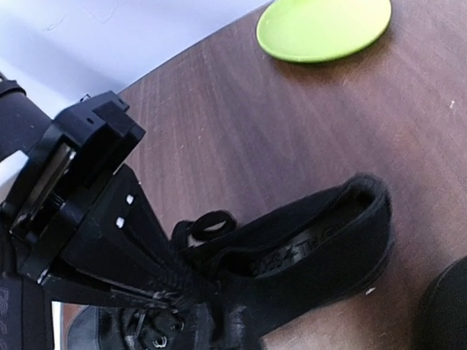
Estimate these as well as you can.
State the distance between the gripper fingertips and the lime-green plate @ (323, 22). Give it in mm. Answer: 305 mm.
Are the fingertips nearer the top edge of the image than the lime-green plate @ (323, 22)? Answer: No.
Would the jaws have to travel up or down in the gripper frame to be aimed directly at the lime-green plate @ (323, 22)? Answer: Up.
